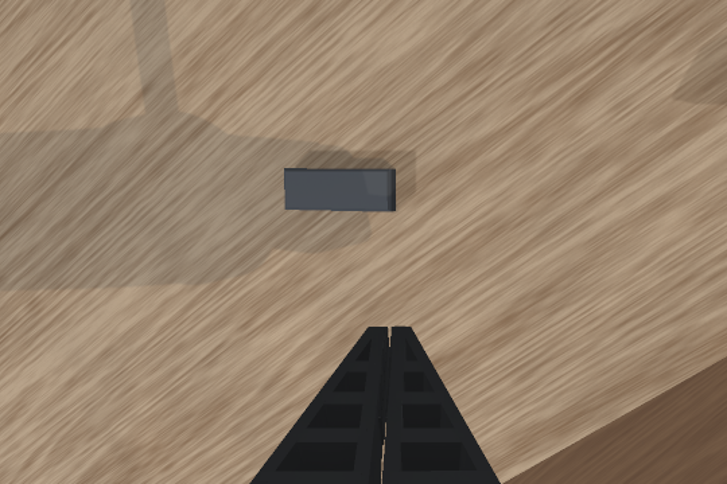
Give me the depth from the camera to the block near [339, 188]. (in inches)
9.1
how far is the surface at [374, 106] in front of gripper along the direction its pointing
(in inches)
4.9
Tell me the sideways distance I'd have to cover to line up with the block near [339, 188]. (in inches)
left: 1.1
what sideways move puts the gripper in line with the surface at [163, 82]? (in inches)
left: 4.8
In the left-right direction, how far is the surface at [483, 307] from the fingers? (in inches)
right: 1.5
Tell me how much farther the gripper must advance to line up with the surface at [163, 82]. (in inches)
6.0
